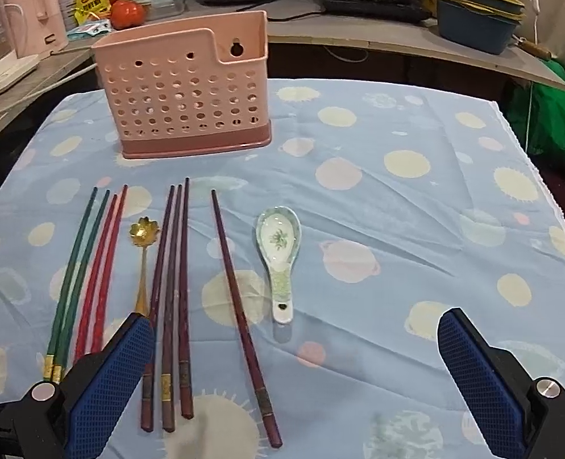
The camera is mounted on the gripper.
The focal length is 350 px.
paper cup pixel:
No paper cup in view.
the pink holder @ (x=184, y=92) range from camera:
34.1 centimeters.
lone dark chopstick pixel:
(x=241, y=318)
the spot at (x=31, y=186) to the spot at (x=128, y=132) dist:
15.4 centimeters.
